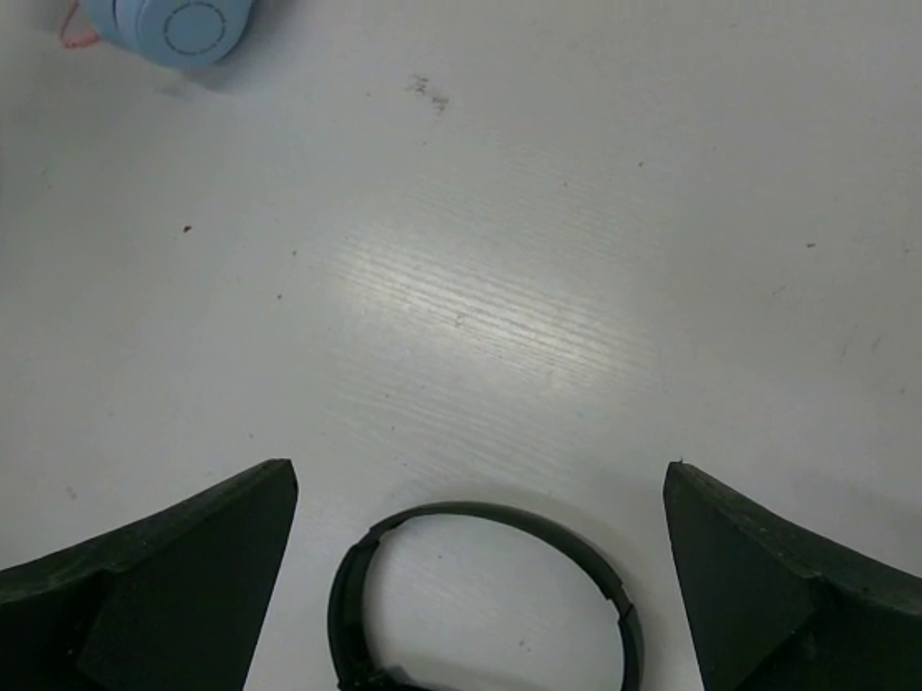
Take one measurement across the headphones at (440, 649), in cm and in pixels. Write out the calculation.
True size: about 15.8 cm
Opposite edges: (331, 649), (642, 649)
Apparent size = 642 - 331 = 311 px
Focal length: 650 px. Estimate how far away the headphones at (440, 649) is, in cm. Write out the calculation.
Depth = focal length * true size / apparent size = 650 * 15.8 / 311 = 33.0 cm
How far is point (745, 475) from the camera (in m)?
0.297
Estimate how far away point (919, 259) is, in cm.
27.6
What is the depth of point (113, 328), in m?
0.410
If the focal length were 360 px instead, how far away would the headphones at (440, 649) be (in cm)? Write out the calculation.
Depth = focal length * true size / apparent size = 360 * 15.8 / 311 = 18.3 cm
